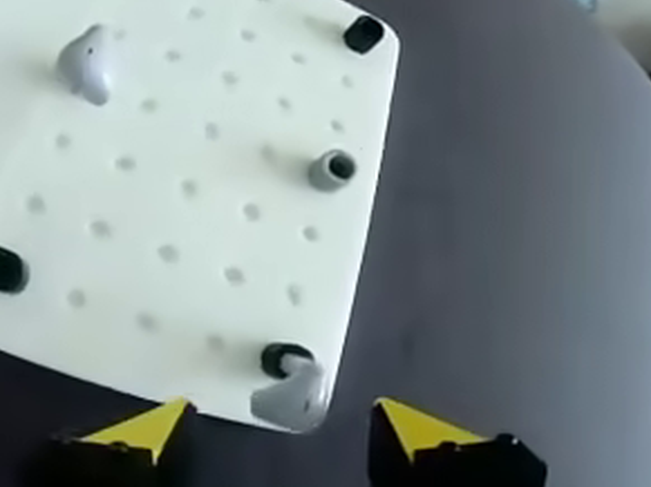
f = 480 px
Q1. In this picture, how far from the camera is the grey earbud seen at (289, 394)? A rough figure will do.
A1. 101 mm

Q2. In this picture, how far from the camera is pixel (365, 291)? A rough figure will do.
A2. 160 mm

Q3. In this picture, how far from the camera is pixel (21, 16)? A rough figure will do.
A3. 114 mm

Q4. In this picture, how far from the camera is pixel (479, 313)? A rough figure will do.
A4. 185 mm

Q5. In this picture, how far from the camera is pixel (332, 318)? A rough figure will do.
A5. 147 mm

